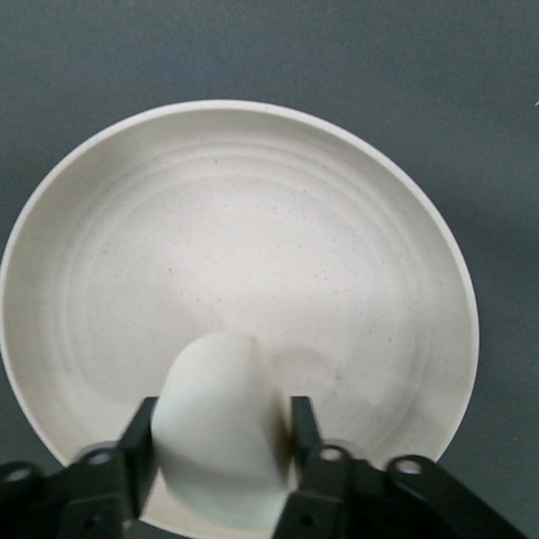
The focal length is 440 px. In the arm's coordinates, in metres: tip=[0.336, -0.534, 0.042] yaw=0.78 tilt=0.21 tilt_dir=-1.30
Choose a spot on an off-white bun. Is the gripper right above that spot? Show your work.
Off-white bun: at (220, 422)
Where the gripper would land: (227, 438)
Error right in the picture ≈ 0.003 m
Error up in the picture ≈ 0.021 m
Picture right, in the arm's axes = (cos(yaw), sin(yaw)) = (cos(0.78), sin(0.78)) = (0.711, 0.703)
Picture up, in the arm's axes = (-sin(yaw), cos(yaw)) = (-0.703, 0.711)
Move = error right × picture right + error up × picture up = 0.003 × (0.711, 0.703) + 0.021 × (-0.703, 0.711) = (-0.013, 0.017) m
New position = tip + move = (0.336, -0.534) + (-0.013, 0.017) = (0.323, -0.517) m
Distance to move = √((-0.013)² + 0.017²) = 0.021 m
Lined up (within 0.02 m)? 0.021 ≥ 0.02, so no
